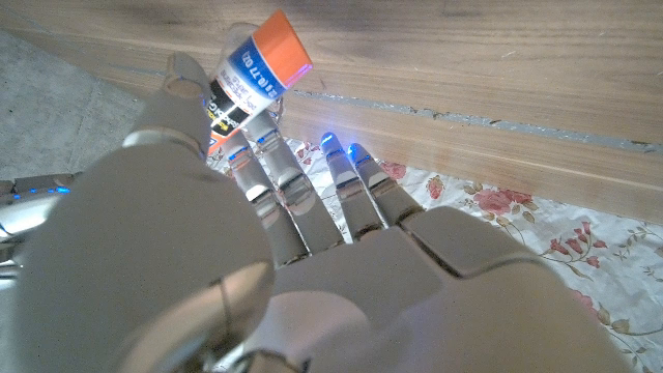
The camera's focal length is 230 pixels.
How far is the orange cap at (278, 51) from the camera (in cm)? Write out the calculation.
Physical span ~ 1.6 cm
Opposite edges: (266, 59), (298, 39)
Span in the image = sqrt((298 - 266)**2 + (59 - 39)**2) = 38 px
Distance = focal length * physical span / span in the image = 230 * 1.6 / 38 = 9.7 cm
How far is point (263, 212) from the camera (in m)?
0.116
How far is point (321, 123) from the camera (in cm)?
42.6
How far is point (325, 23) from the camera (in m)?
0.187
